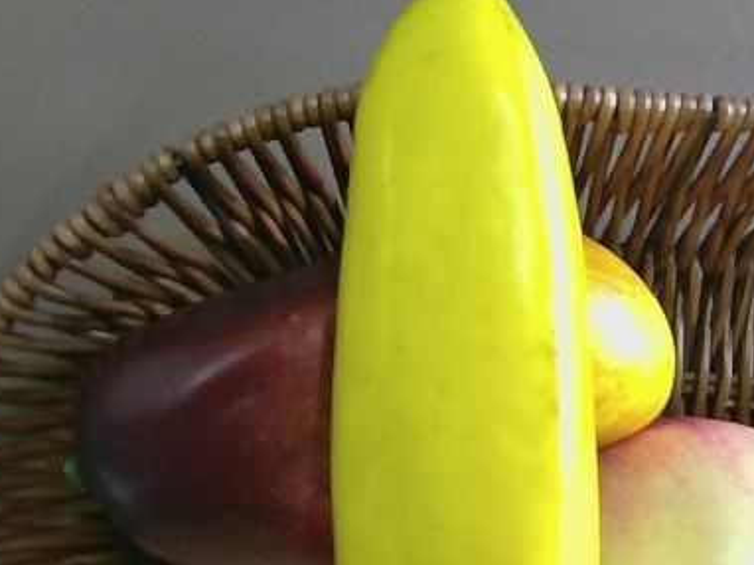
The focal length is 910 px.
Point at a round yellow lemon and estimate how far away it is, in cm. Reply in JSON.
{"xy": [634, 352], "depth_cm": 17.9}
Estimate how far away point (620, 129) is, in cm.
18.7
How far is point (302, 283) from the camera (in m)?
0.18
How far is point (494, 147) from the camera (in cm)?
14.0
